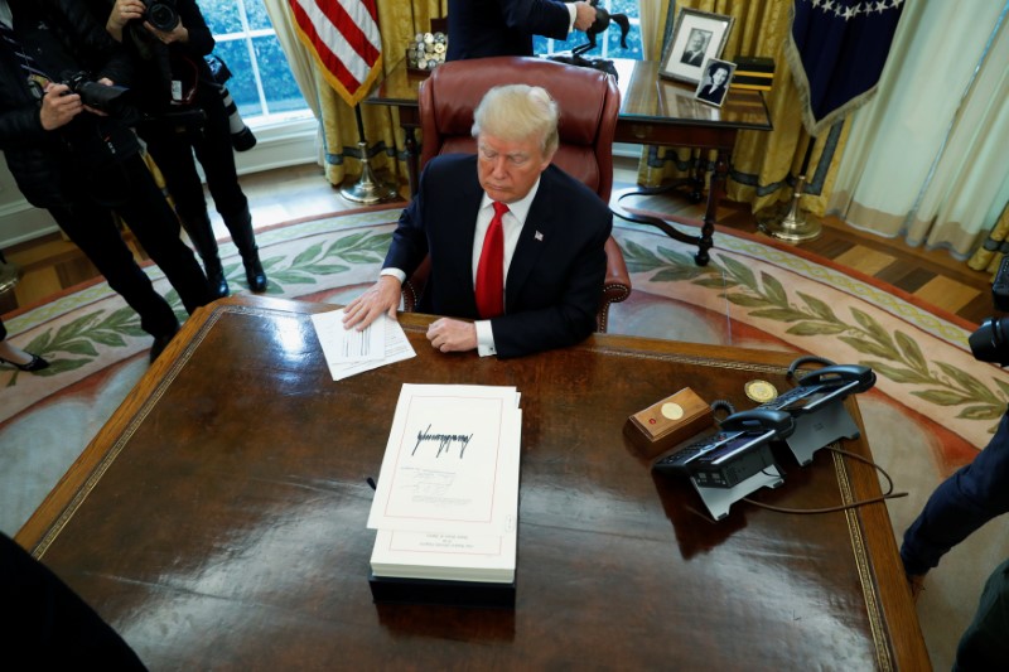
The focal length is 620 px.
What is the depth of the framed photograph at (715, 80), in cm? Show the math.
Opposite edges: (723, 60), (707, 104)
Physical size parallel to the image plane: about 19.9 cm
Size in the image = sqrt((723 - 707)^2 + (104 - 60)^2) = 47 px
Distance = focal length * physical size / size in the image = 620 * 19.9 / 47 = 262.5 cm
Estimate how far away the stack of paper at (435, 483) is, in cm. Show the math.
Opposite edges: (444, 384), (444, 580)
Physical size parallel to the image plane: about 35.3 cm
Size in the image = 580 - 384 = 196 px
Distance = focal length * physical size / size in the image = 620 * 35.3 / 196 = 111.7 cm
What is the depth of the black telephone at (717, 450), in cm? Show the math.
Opposite edges: (669, 475), (785, 411)
Physical size parallel to the image plane: about 24.5 cm
Size in the image = sqrt((785 - 669)^2 + (475 - 411)^2) = 132 px
Distance = focal length * physical size / size in the image = 620 * 24.5 / 132 = 115.1 cm
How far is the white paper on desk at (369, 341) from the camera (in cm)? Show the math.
Opposite edges: (321, 349), (400, 324)
Physical size parallel to the image plane: about 20.1 cm
Size in the image = sqrt((400 - 321)^2 + (349 - 324)^2) = 83 px
Distance = focal length * physical size / size in the image = 620 * 20.1 / 83 = 150.1 cm
